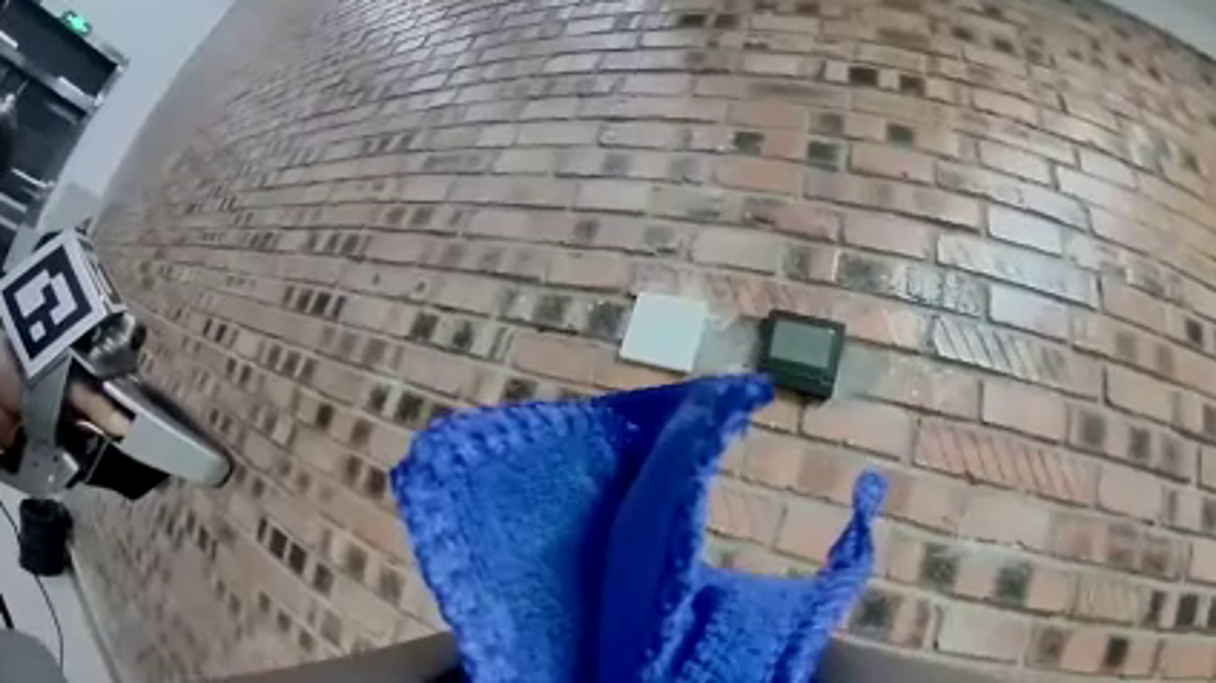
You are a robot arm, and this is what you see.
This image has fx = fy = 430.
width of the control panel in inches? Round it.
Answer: 4 inches
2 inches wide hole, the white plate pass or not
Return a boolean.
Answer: false
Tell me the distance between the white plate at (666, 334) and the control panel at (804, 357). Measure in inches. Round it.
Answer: 6 inches
